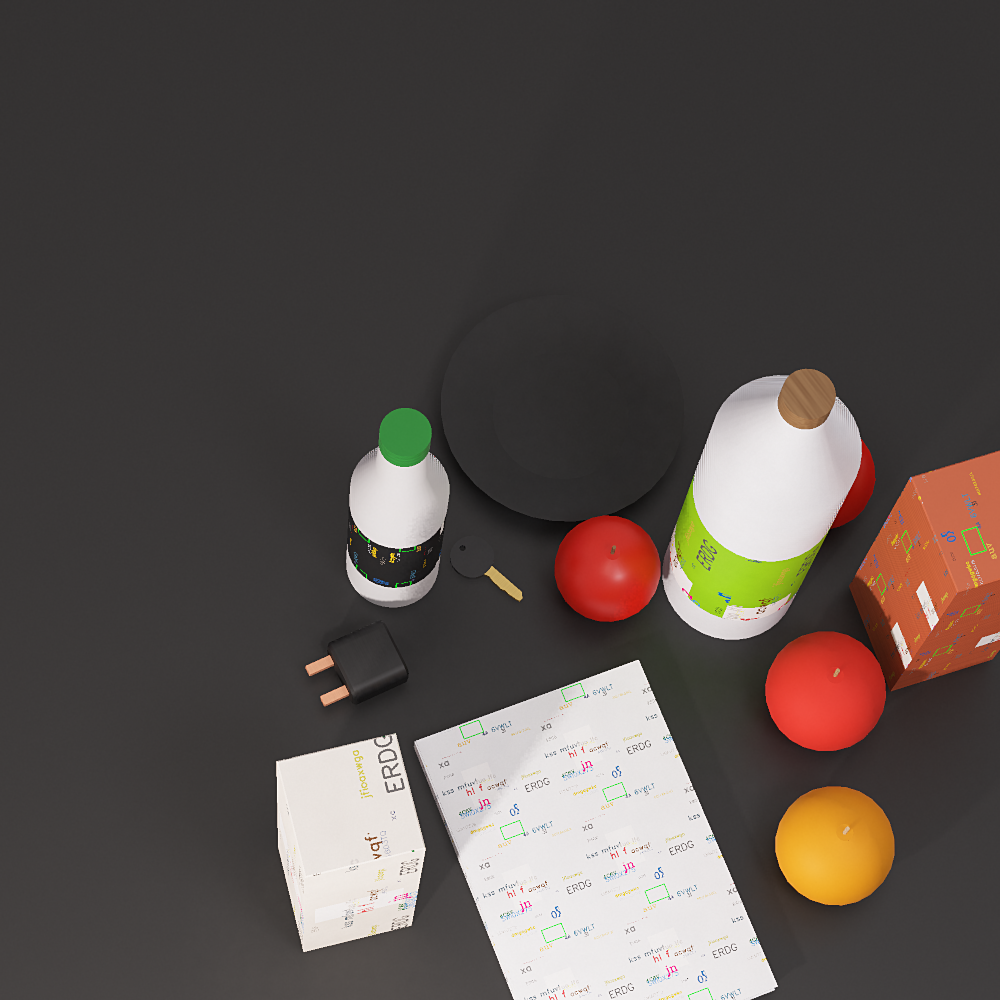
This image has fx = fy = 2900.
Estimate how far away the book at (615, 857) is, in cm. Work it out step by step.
True size ≈ 15.4 cm
Edge pixels: (479, 911), (706, 821)
Size in pixels = √((706 − 479)² + (911 − 821)²) = 244 px
Distance = focal length × true size / size in pixels = 2900 × 15.4 / 244 = 183.0 cm
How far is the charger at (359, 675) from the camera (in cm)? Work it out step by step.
True size ≈ 4.2 cm
Edge pixels: (342, 637), (369, 697)
Size in pixels = √((369 − 342)² + (697 − 637)²) = 66 px
Distance = focal length × true size / size in pixels = 2900 × 4.2 / 66 = 184.5 cm
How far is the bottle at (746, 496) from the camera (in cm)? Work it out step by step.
True size ≈ 8.6 cm
Edge pixels: (693, 477), (830, 527)
Size in pixels = √((830 − 693)² + (527 − 477)²) = 146 px
Distance = focal length × true size / size in pixels = 2900 × 8.6 / 146 = 170.8 cm
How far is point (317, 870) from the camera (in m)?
1.60
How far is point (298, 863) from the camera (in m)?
1.62
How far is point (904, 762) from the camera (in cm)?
185.5
